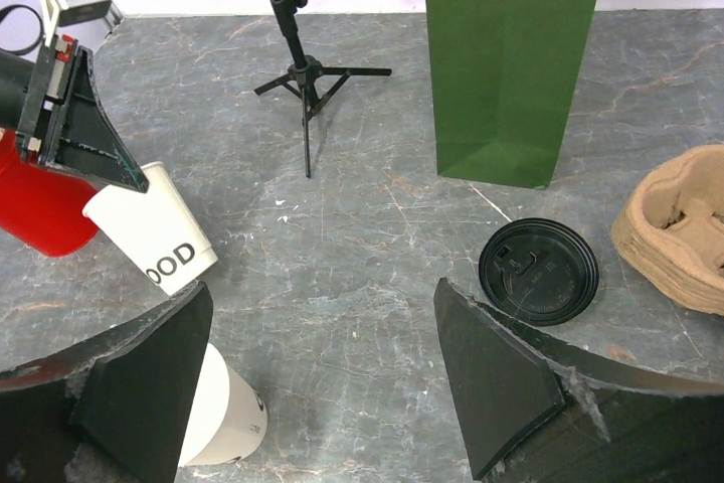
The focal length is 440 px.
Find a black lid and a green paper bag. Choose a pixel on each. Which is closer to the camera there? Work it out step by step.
Black lid: pixel (537, 259), depth ≈ 37.4 cm
Green paper bag: pixel (508, 44), depth ≈ 31.9 cm
Compare the depths: 31.9 < 37.4
Answer: green paper bag
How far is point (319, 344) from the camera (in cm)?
40.4
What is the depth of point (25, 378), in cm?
7.0
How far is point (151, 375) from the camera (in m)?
0.10
